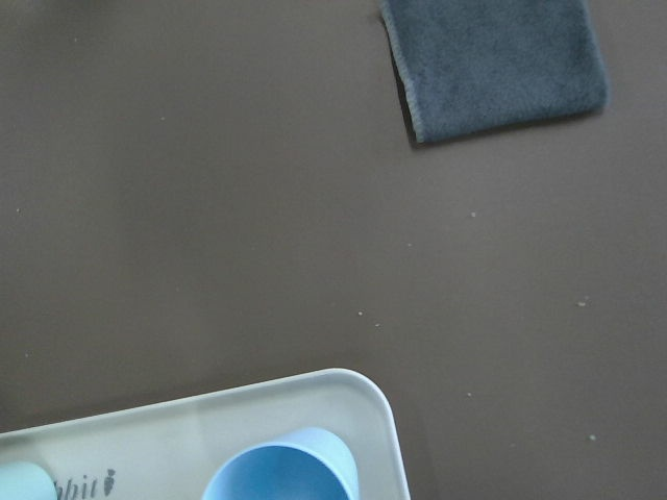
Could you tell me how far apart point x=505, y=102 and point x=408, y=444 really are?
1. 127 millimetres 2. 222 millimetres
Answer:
2. 222 millimetres
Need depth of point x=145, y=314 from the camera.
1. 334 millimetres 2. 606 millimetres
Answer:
1. 334 millimetres
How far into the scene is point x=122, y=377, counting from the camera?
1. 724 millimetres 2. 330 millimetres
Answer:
2. 330 millimetres
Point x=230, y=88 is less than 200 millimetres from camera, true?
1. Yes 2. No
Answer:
2. No
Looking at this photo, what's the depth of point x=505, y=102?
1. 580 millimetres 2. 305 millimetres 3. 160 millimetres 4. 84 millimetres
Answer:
2. 305 millimetres
